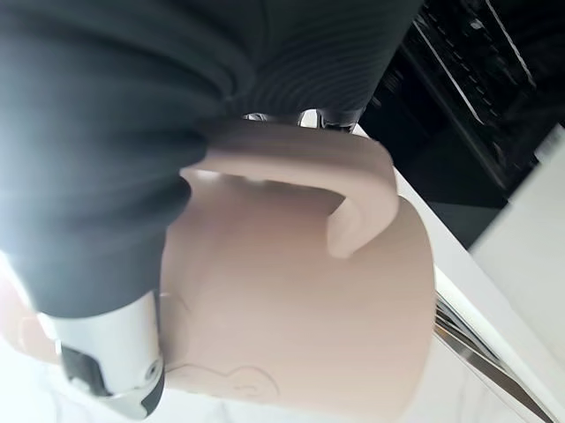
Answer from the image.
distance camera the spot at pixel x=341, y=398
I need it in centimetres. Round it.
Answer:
9 centimetres.
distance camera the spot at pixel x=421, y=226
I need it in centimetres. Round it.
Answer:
10 centimetres.
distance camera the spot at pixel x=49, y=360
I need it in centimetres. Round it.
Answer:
11 centimetres.
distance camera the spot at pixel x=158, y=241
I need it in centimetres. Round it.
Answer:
7 centimetres.
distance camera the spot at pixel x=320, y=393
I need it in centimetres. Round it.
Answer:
9 centimetres.
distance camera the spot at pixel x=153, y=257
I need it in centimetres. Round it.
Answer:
7 centimetres.
